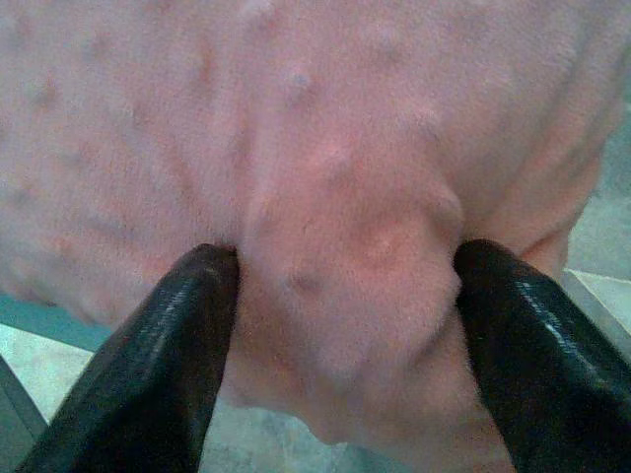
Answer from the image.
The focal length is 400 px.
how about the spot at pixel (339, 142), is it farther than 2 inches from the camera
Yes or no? yes
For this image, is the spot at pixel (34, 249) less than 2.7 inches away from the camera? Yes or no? no
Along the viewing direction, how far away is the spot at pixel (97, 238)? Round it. 4 inches
